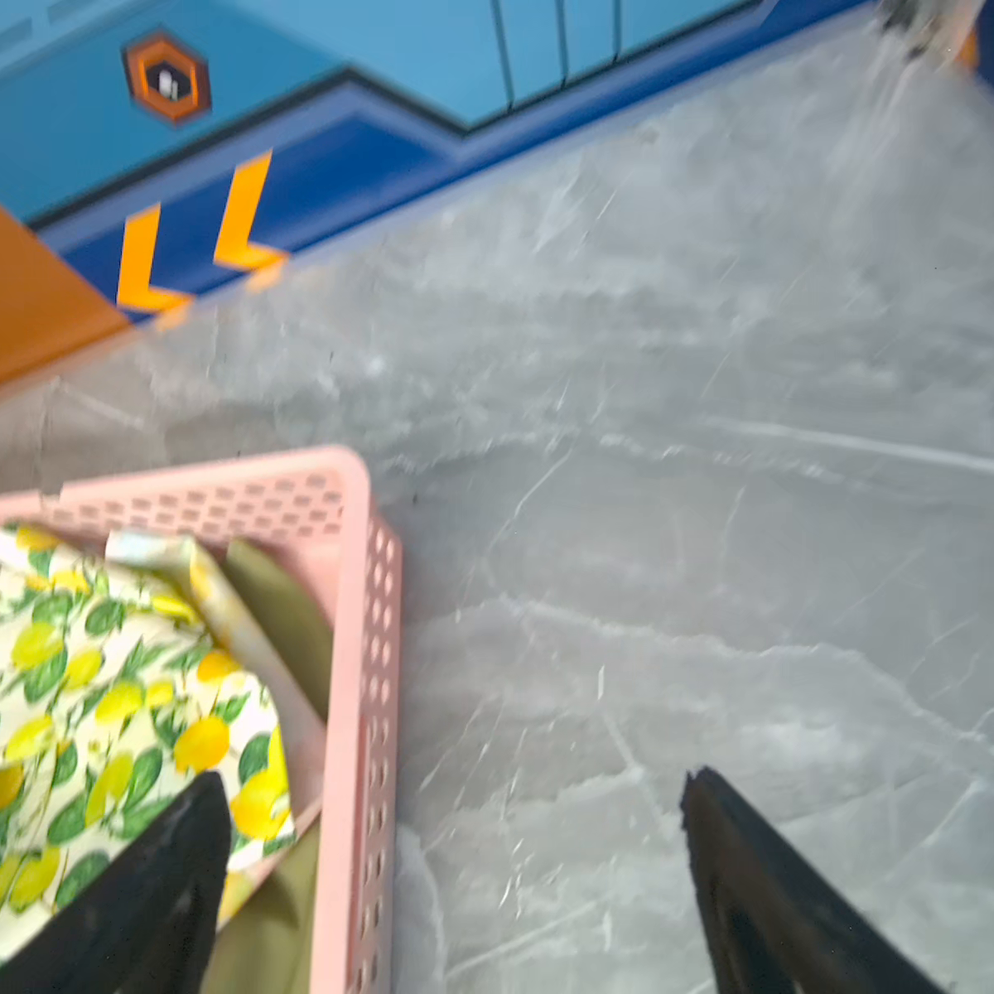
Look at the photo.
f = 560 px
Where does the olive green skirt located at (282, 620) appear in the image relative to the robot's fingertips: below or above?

above

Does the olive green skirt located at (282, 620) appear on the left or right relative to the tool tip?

left

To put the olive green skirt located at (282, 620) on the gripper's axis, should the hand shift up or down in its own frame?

down

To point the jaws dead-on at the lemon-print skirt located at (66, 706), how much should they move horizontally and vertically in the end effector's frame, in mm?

left by 173, down by 102

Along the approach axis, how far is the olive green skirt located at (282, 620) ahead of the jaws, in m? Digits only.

0.161

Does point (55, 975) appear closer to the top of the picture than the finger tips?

no

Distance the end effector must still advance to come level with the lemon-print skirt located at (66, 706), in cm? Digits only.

11.4

